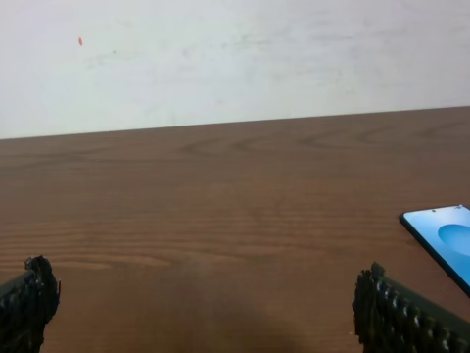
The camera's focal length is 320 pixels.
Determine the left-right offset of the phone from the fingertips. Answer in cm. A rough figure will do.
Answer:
26 centimetres to the right.
